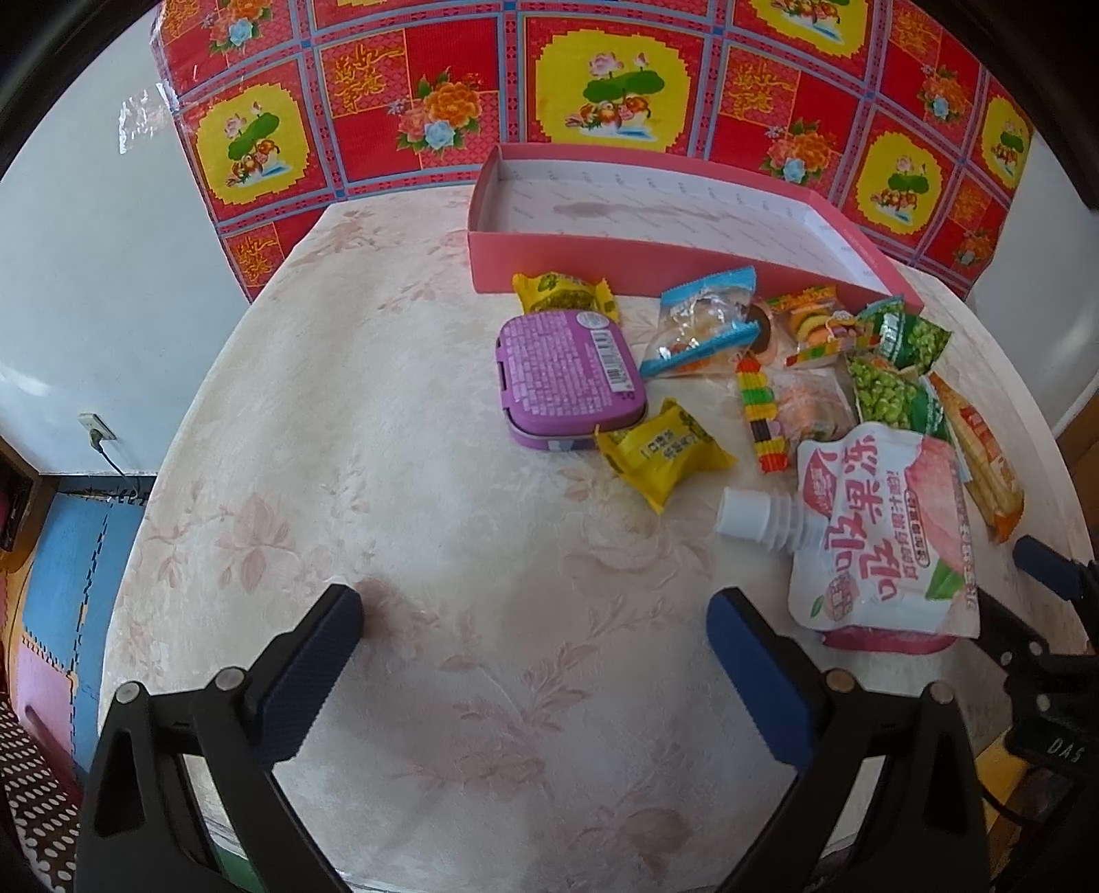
> Is the pink box at pixel (643, 221) nearer the camera than the purple tin at pixel (570, 376), or is it the reverse?
A) the pink box B) the purple tin
B)
> Tell me the width of the purple tin at pixel (570, 376) in the real world.
A) 0.03 m B) 0.07 m C) 0.05 m D) 0.02 m
C)
